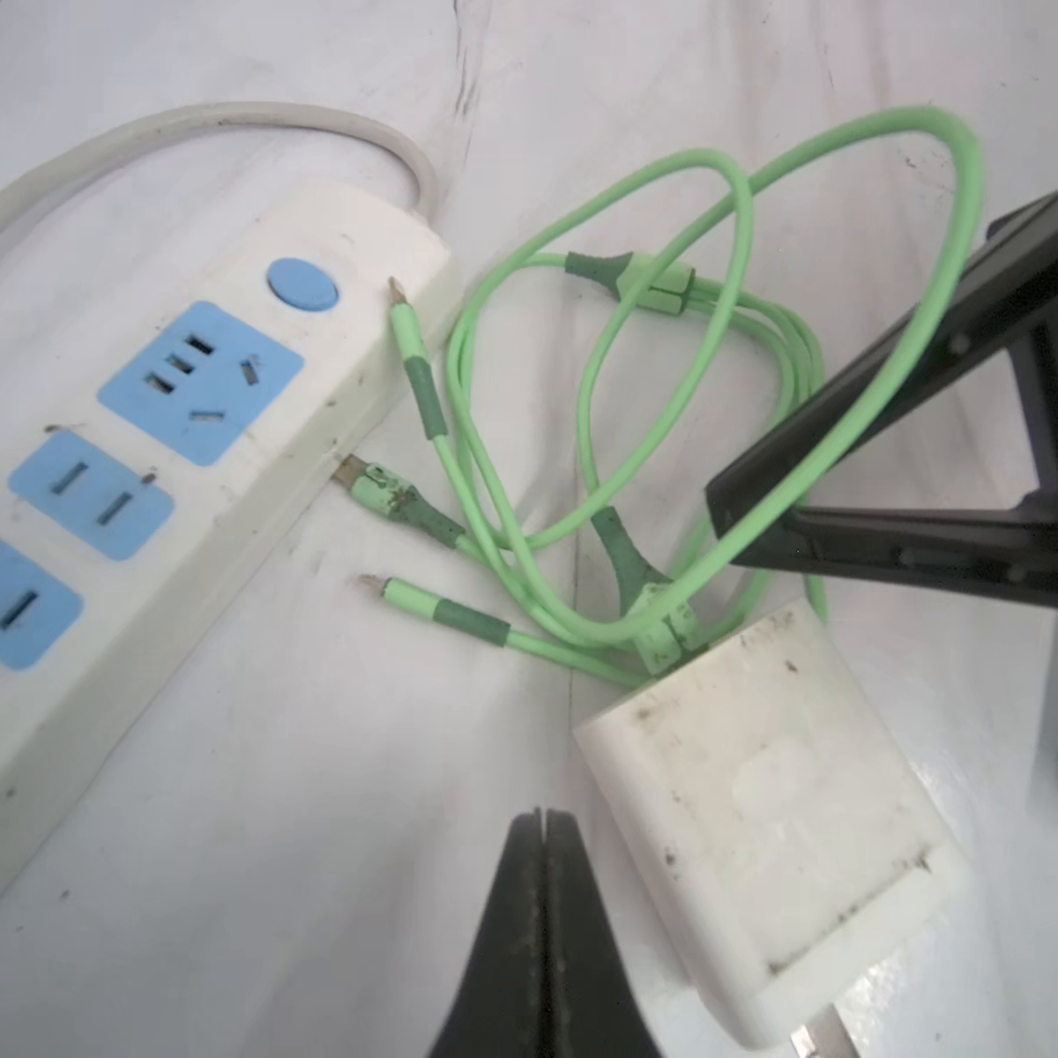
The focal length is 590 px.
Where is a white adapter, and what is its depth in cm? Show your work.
Pixel: (799, 857)
Opposite edges: (653, 901), (901, 753)
Size in pixels = √((901 − 653)² + (901 − 753)²) = 289 px
Physical size ≈ 5.2 cm
Depth = focal length × physical size ÷ size in pixels = 590 × 5.2 ÷ 289 = 10.6 cm
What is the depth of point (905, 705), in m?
0.15
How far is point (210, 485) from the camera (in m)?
0.13
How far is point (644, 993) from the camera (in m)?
0.12
